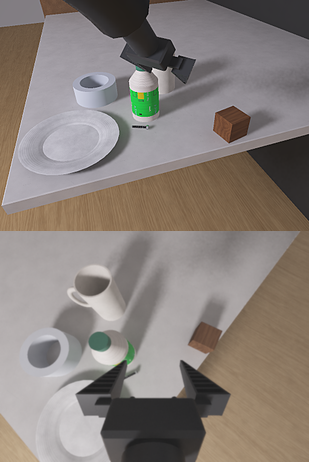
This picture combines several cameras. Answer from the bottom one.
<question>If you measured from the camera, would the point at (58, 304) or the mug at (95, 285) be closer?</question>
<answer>the mug at (95, 285)</answer>
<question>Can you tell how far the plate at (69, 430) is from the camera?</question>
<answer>28.0 cm</answer>
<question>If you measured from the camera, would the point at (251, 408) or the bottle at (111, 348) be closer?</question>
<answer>the bottle at (111, 348)</answer>
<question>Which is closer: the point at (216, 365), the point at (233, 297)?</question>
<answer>the point at (233, 297)</answer>
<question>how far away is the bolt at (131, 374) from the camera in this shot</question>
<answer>29.9 cm</answer>
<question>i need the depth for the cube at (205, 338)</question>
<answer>26.8 cm</answer>
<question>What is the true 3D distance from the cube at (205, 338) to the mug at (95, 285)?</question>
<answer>28.6 cm</answer>
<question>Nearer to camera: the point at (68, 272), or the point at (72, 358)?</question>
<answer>the point at (72, 358)</answer>
